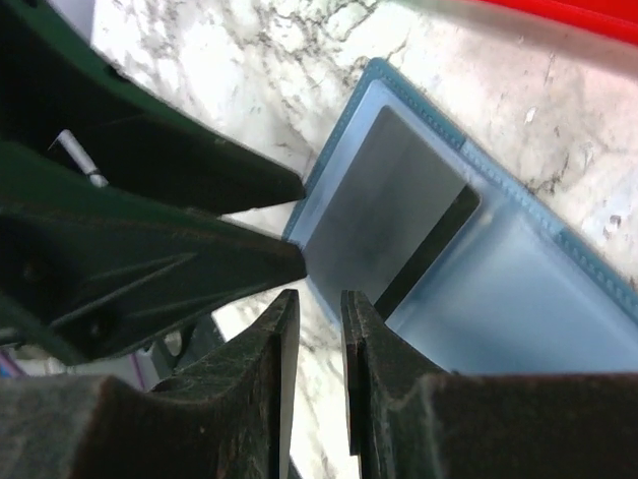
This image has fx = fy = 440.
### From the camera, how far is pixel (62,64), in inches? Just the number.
5.7

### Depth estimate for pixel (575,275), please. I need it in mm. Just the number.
124

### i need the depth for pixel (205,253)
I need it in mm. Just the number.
141

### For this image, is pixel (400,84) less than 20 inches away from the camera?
Yes.

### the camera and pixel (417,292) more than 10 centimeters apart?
Yes.

